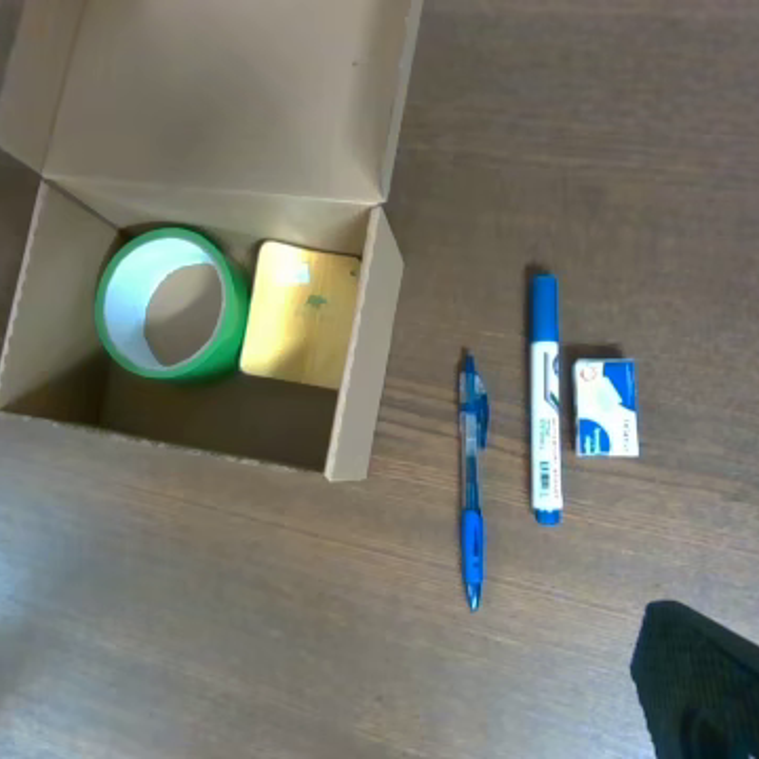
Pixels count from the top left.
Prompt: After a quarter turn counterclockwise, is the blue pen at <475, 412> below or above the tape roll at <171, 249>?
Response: above

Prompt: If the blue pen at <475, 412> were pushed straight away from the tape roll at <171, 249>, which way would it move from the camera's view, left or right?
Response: right

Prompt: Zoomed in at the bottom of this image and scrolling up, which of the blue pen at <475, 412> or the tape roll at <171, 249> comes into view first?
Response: the blue pen

